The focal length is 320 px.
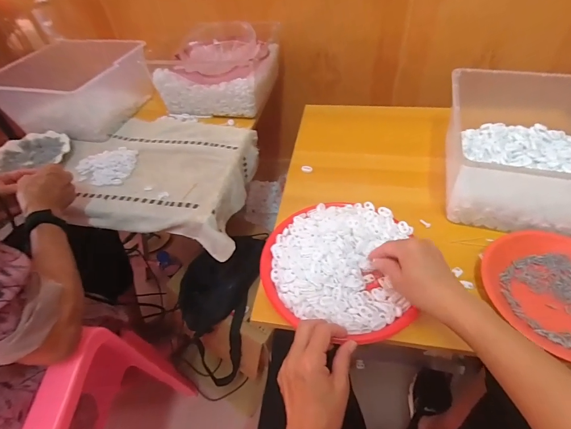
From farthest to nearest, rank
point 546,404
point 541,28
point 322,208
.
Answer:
point 541,28 > point 322,208 > point 546,404

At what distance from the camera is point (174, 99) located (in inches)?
30.91

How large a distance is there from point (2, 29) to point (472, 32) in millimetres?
1473

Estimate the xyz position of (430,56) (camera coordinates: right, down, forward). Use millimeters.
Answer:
(395, -428, 875)

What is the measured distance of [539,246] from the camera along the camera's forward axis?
1.597 feet

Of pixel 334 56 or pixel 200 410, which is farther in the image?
pixel 334 56

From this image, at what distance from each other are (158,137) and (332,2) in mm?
559

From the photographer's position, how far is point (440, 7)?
0.796 meters

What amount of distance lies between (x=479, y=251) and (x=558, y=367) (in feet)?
0.826

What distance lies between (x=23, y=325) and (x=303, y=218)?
0.378 meters

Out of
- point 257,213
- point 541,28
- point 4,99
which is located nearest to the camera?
point 4,99

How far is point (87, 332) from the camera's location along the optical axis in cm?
45.2

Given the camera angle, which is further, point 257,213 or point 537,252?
point 257,213

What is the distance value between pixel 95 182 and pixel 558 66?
112.7cm

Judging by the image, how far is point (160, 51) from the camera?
2.561ft

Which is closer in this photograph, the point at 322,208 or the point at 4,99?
the point at 322,208

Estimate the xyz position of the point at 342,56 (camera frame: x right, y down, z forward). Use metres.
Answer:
(0.163, -0.450, 0.916)

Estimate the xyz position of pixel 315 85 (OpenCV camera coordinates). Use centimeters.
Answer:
(9.3, -39.9, 99.5)

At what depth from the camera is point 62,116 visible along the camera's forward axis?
714 millimetres

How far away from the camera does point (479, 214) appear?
0.513 metres

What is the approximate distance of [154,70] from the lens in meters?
0.785

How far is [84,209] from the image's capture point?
0.619m

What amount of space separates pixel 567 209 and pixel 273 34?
29.95 inches
